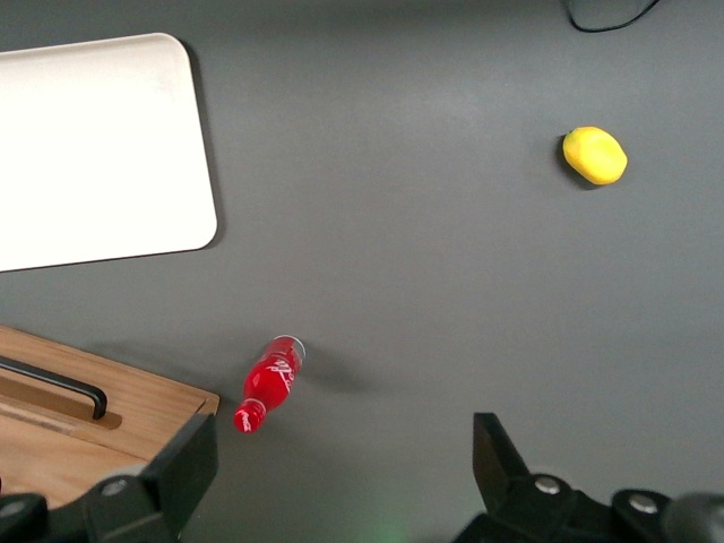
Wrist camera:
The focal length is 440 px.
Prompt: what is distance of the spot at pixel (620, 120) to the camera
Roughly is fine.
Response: 55 cm

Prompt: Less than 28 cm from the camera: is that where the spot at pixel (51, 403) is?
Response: Nope

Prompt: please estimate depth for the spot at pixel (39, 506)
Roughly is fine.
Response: 10 cm

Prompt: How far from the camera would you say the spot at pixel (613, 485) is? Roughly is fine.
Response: 64 cm

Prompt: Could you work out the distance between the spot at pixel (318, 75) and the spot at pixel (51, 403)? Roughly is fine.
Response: 50 cm

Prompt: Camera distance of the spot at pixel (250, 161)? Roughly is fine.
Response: 56 cm

